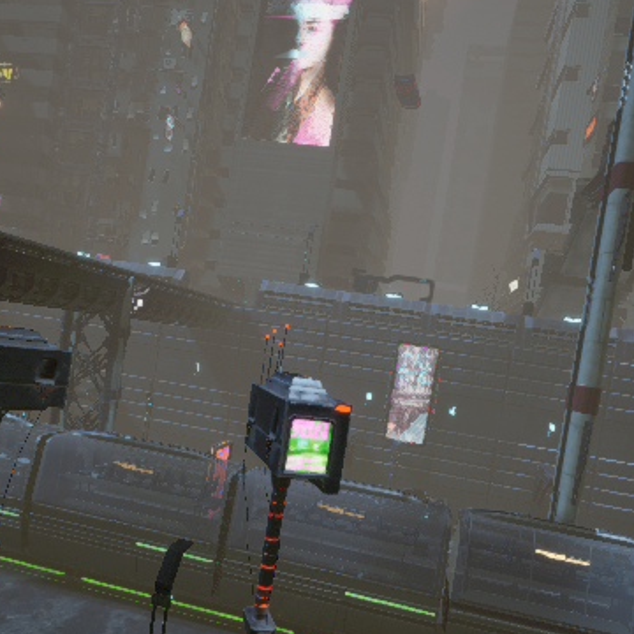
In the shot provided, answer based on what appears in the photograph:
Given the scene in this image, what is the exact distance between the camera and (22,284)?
64.2 ft

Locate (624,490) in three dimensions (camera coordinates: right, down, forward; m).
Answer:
(18.82, 10.74, 33.83)

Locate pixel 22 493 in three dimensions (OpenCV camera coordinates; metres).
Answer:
(-12.95, 7.84, 24.13)

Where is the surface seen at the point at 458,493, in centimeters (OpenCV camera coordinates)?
(921, 1161, 3582)

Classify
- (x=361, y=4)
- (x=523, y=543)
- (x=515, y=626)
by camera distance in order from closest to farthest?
(x=515, y=626) → (x=523, y=543) → (x=361, y=4)

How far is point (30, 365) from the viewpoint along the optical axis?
11551mm

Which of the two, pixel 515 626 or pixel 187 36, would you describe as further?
pixel 187 36

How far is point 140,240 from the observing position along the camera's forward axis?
55.1m

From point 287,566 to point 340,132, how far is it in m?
41.4

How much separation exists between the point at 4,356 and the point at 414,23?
64338mm

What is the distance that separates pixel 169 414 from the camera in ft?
130

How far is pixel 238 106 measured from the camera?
56.2 m

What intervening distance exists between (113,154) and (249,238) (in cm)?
1699

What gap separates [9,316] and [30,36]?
29.8 meters

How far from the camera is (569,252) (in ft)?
122

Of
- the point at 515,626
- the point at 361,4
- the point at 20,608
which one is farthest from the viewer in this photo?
the point at 361,4

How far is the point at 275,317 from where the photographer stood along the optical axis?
38.9 meters

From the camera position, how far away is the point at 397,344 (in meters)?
37.4

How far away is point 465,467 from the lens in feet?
117

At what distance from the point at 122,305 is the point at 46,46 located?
40.9m

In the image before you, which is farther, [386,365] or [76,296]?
[386,365]

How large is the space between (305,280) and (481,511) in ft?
80.4

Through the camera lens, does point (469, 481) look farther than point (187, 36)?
No
